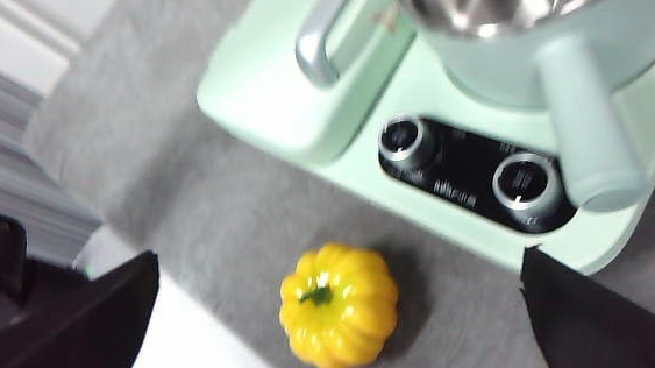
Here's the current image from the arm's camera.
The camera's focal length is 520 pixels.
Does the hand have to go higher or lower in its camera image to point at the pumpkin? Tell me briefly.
Down.
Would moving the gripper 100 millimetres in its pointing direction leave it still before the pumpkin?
Yep
